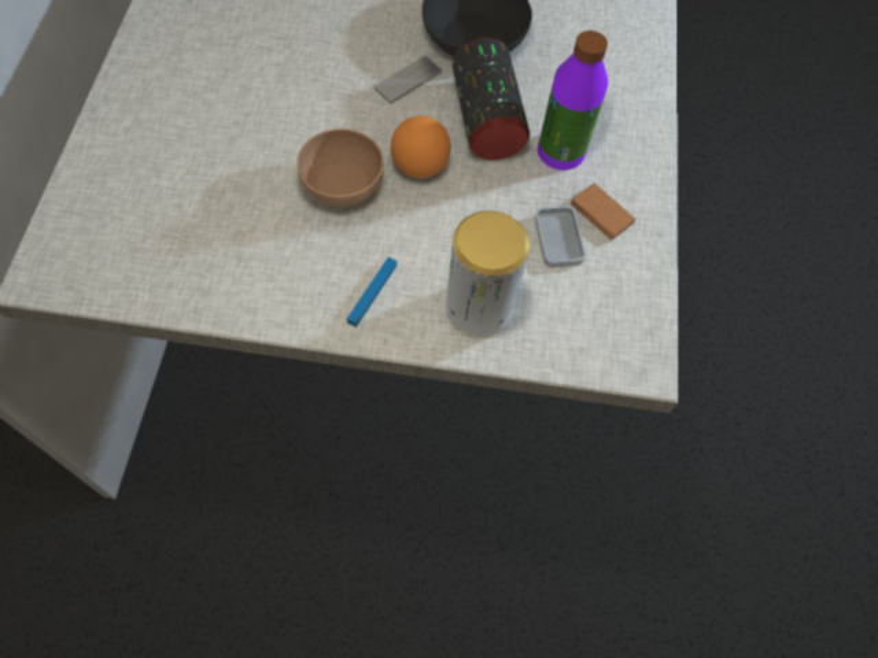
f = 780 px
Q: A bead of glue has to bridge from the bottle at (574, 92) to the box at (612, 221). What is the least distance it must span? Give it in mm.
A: ~31 mm.
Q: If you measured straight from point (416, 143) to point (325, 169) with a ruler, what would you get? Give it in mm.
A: ~109 mm.
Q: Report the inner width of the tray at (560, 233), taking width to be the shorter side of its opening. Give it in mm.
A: ~38 mm.
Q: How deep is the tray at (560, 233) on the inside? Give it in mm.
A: ~8 mm.
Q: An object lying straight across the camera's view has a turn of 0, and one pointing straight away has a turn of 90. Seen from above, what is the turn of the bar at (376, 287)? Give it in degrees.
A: ~62°.
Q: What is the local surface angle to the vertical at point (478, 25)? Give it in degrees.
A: ~90°.
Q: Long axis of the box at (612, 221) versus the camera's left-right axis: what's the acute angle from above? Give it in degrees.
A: ~49°.
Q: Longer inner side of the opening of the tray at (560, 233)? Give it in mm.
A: ~63 mm.
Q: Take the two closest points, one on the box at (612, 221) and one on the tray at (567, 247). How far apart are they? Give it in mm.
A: ~8 mm.
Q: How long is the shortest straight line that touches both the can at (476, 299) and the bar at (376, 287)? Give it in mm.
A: ~61 mm.
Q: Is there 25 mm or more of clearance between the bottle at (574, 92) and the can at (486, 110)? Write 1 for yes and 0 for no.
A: 0
